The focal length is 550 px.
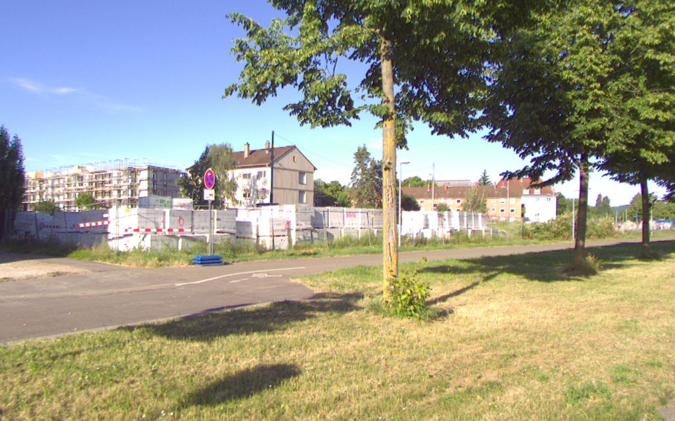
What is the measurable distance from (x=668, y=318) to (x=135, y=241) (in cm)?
1555

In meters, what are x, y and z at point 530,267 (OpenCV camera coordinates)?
(5.95, 1.72, 18.28)

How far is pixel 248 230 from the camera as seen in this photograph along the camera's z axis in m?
23.6

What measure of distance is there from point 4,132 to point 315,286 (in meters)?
22.6

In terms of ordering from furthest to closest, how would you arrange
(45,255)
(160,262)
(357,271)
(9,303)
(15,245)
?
(15,245) > (45,255) > (160,262) > (357,271) > (9,303)

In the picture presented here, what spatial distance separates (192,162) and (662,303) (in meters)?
34.6

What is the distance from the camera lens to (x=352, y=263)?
737 inches

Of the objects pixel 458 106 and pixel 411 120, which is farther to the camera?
pixel 411 120

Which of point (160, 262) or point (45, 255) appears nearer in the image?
point (160, 262)

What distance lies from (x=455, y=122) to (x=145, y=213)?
1280 cm

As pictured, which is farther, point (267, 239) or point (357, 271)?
point (267, 239)

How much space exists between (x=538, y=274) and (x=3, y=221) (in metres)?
25.2

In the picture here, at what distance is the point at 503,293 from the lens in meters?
12.2

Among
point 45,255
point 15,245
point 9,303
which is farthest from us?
point 15,245

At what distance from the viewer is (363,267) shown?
1589 centimetres

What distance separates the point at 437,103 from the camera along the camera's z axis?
10.1 m

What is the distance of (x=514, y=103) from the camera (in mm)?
17561

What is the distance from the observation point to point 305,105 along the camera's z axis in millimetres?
9804

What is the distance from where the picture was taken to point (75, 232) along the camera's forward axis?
22.2 meters

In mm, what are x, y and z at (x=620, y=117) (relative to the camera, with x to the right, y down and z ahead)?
(8240, -2615, 17656)

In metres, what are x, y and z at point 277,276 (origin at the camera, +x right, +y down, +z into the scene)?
(-1.58, 1.66, 14.31)

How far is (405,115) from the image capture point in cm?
1079

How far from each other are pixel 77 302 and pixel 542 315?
7923 mm
